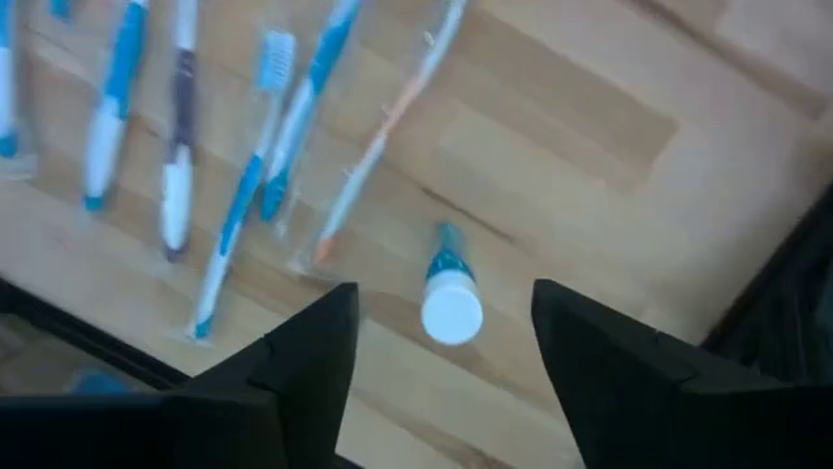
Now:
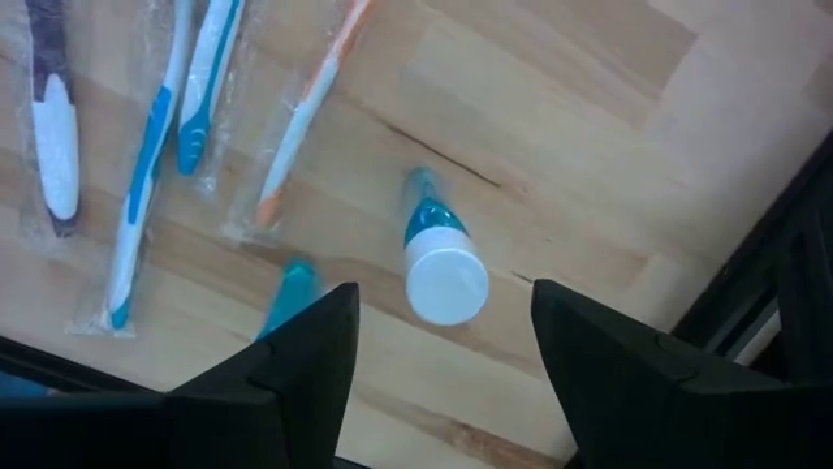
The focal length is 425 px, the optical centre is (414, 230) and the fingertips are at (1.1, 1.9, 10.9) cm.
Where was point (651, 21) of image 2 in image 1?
[639, 114]
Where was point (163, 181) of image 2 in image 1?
[249, 225]
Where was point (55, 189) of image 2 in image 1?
[171, 226]
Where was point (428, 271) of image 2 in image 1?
[436, 300]
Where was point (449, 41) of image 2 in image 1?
[473, 127]
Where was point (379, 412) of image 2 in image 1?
[402, 430]
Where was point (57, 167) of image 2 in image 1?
[175, 210]
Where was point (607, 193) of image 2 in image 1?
[603, 251]
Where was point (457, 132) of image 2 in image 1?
[477, 196]
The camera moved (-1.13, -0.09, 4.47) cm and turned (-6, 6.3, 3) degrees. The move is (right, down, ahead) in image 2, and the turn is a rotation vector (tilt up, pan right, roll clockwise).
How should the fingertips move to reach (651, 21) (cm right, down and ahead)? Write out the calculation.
Match in image 1: (639, 114)
Lens distortion: small
Corrected for the turn = (639, 114) rotated by (6, -6.3, -3) degrees = (582, 61)
Shift in x = 582 - 651 = -69 px
Pixels from centre = 582 - 414 = 168 px
Depth = (focal length * move right - pixels from centre * move ahead) / shift = (425 * (-1.13) - 168 * 4.47) / (-69) = (-480.25 - 750.96) / (-69) = -1231.21 / (-69) = 17.8 cm
Right of the camera ~ 10.1 cm
Down from the camera ~ -8.9 cm
Offset = (right, down, depth) - fingertips = (10.1, -8.9, 17.8) - (1.1, 1.9, 10.9) = (9.0, -10.8, 6.9) cm
Between the fingers? no
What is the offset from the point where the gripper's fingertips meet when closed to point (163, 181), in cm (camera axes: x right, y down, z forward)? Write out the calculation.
Match in image 1: (249, 225)
Lens distortion: small, but the parallax is too slight for a reliable depth
Depth ~ 18.7 cm
Right of the camera ~ -11.2 cm
Down from the camera ~ -2.1 cm
Offset = (right, down, depth) - fingertips = (-11.2, -2.1, 18.7) - (1.1, 1.9, 10.9) = (-12.3, -4.0, 7.8) cm
Between the fingers? no
